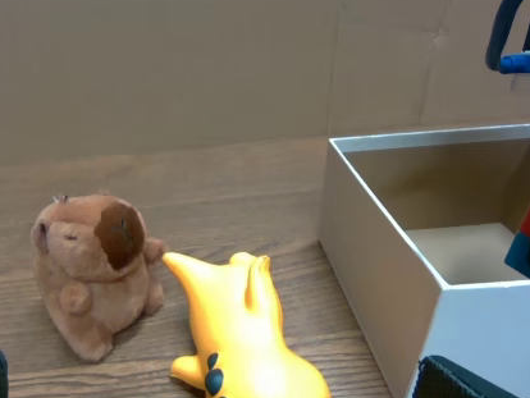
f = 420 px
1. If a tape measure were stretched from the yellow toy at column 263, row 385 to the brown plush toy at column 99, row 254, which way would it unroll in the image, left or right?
left
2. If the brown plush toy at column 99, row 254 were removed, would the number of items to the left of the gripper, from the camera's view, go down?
yes
